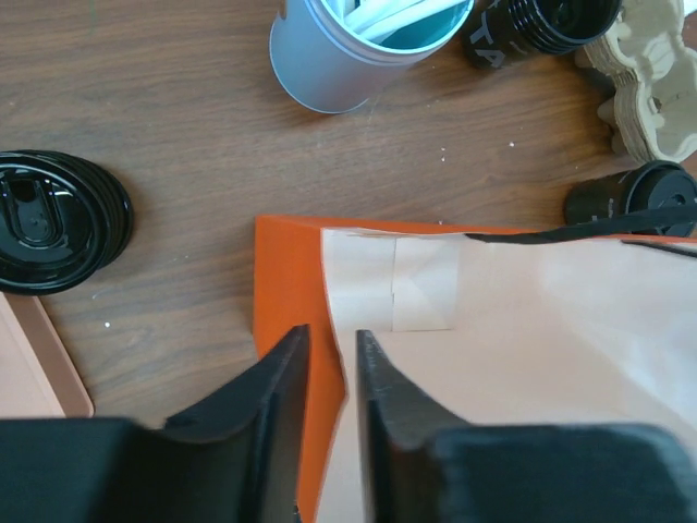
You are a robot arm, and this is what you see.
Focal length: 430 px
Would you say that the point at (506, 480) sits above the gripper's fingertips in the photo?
no
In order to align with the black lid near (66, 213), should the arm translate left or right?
left
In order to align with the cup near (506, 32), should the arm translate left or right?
right
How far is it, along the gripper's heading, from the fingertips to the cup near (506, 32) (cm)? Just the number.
29.4
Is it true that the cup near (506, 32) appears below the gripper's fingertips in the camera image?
no
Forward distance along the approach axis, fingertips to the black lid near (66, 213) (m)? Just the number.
0.127
